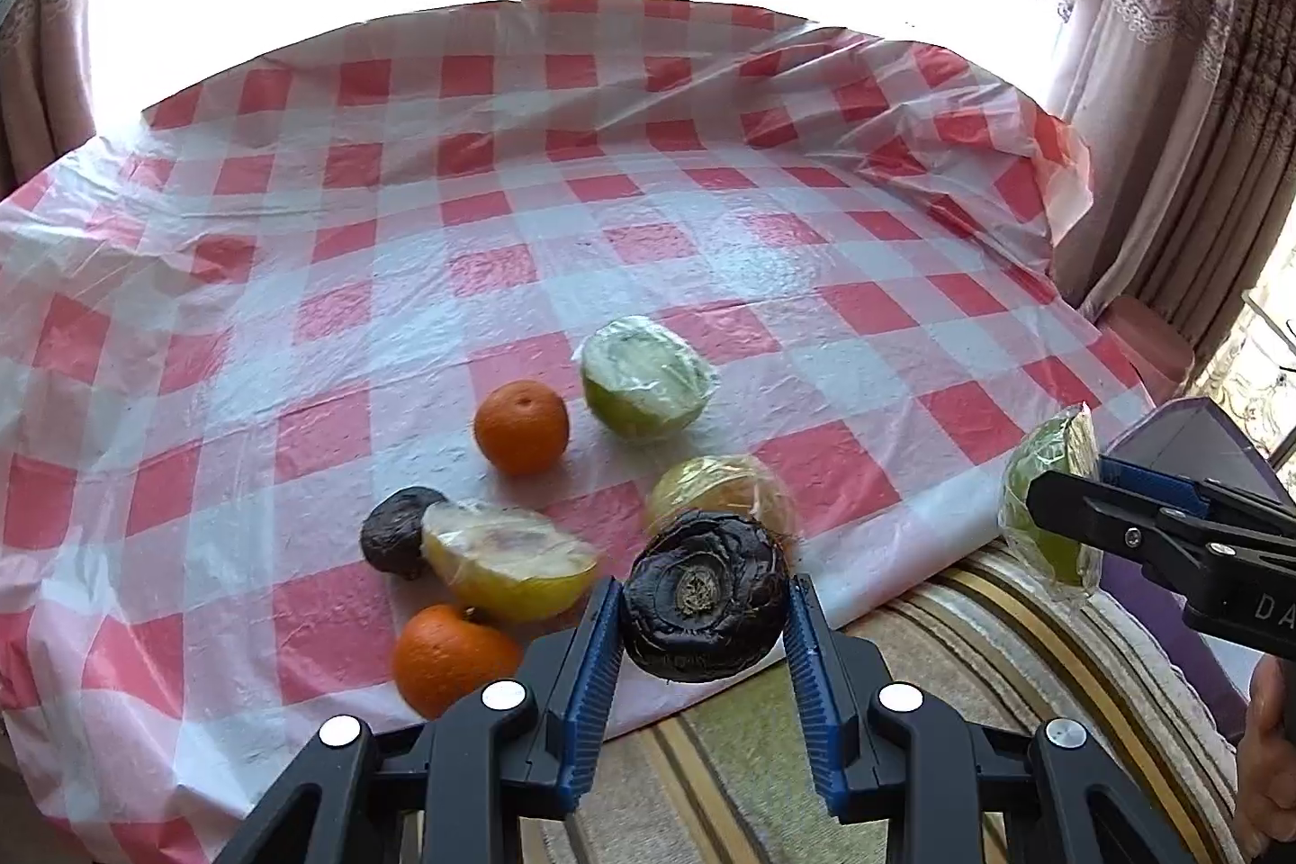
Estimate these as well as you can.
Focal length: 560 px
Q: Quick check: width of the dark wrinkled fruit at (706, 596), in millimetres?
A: roughly 34 mm
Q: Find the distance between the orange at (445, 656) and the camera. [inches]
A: Depth: 5.5 in.
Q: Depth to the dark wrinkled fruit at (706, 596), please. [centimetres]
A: Estimated at 11.2 cm.
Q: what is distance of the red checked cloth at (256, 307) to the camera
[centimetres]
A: It's 28.8 cm away.
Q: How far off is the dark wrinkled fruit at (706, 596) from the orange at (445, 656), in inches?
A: Best guess: 3.4 in.
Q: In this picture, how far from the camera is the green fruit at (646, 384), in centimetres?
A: 23.0 cm from the camera.
